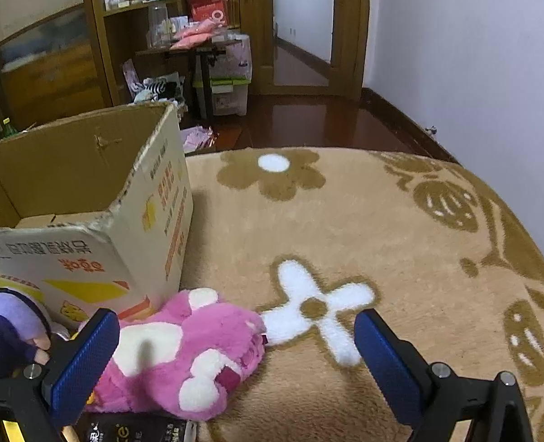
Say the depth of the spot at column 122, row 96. Roughly 1068 millimetres
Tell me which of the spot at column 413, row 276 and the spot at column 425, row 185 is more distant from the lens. The spot at column 425, row 185
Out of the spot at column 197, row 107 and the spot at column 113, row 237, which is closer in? The spot at column 113, row 237
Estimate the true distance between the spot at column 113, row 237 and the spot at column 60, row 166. Roughly 194 millimetres
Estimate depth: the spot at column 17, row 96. Roughly 894 millimetres
